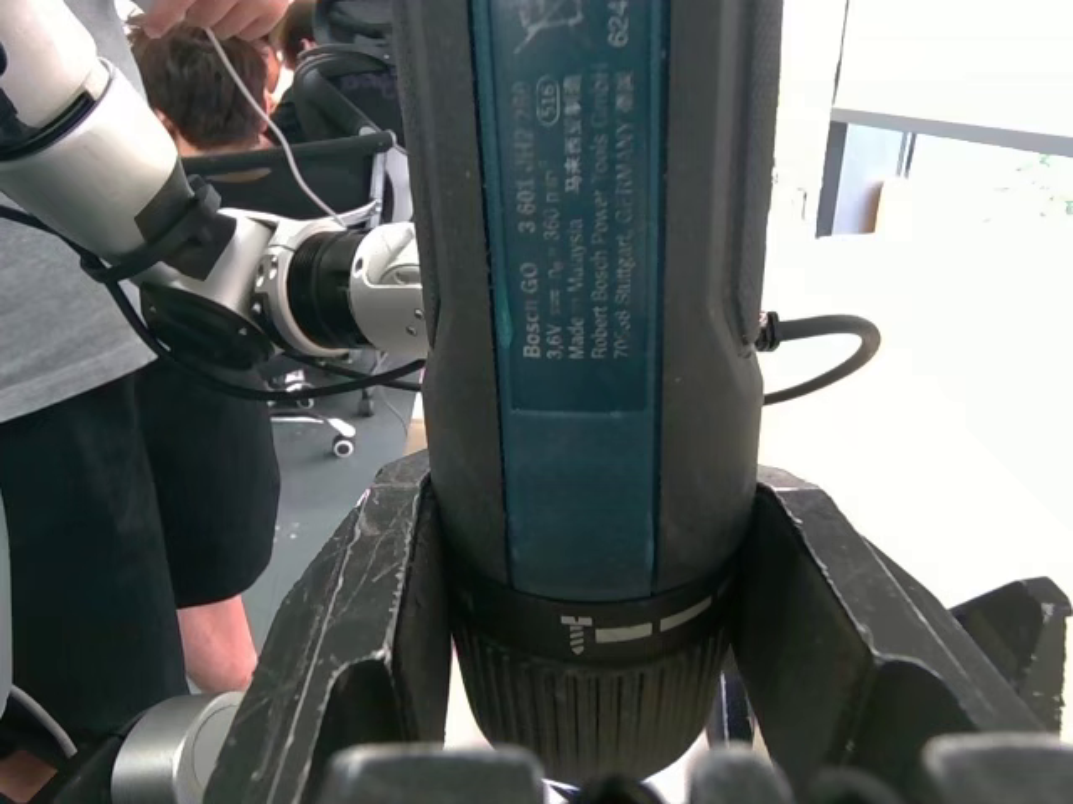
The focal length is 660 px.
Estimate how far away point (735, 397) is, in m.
0.065
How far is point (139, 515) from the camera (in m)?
0.539
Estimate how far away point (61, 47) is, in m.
0.241
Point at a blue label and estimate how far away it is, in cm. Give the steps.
Pixel: (567, 67)
Endpoints: (495, 299), (658, 299)
Span in the image = 658 - 495 = 163 px
Physical span ≈ 1.5 cm
Depth = focal length · physical span / span in the image = 660 · 1.5 / 163 = 6.1 cm
